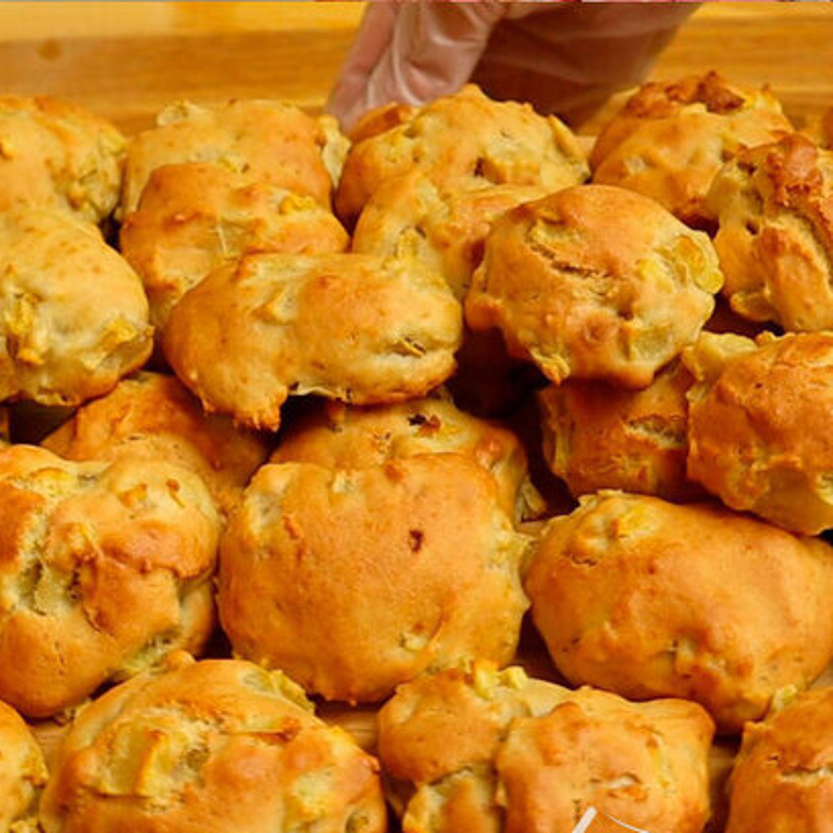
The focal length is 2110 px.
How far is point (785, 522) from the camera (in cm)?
43.3
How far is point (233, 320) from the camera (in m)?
0.452
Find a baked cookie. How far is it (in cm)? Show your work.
Pixel: (212, 785)
Edge pixels: (49, 781), (379, 793)
Apparent size = √((379 − 49)² + (793 − 781)²) = 330 px
True size ≈ 6.4 cm
Depth = focal length × true size ÷ apparent size = 2110 × 6.4 ÷ 330 = 40.9 cm
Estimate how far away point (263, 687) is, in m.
0.426
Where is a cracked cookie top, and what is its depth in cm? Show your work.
Pixel: (595, 284)
Edge pixels: (473, 280), (717, 290)
Apparent size = √((717 − 473)² + (290 − 280)²) = 244 px
True size ≈ 5.2 cm
Depth = focal length × true size ÷ apparent size = 2110 × 5.2 ÷ 244 = 45.0 cm
